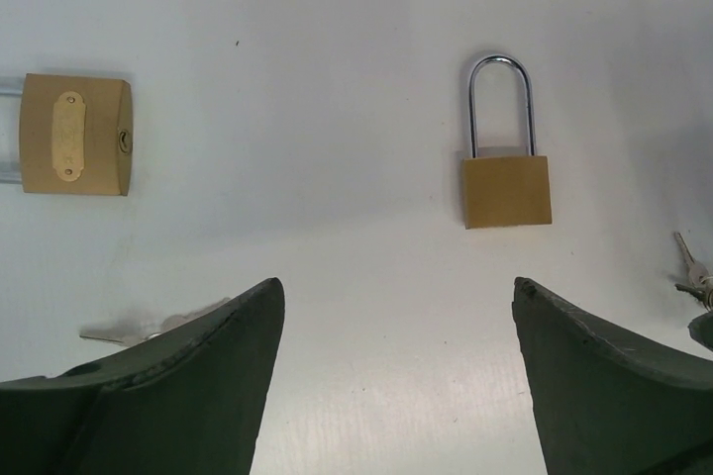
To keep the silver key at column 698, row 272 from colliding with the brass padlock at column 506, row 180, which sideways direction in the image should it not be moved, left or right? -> left
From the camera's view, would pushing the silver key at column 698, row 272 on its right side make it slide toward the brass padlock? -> yes
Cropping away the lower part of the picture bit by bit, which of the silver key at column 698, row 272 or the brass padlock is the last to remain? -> the brass padlock
